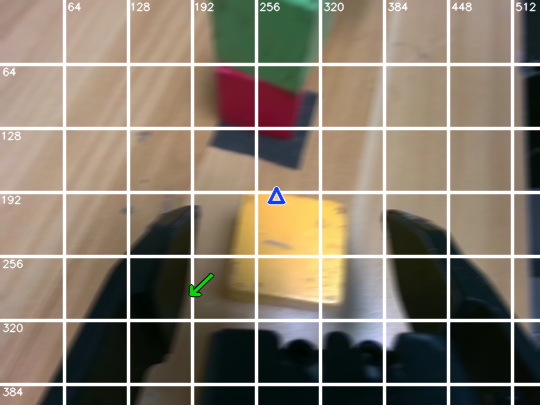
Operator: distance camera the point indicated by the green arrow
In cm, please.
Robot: 14.4 centimeters
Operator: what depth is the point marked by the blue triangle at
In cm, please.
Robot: 12.5 centimeters
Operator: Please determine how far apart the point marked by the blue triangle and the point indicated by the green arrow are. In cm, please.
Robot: 5.9 centimeters
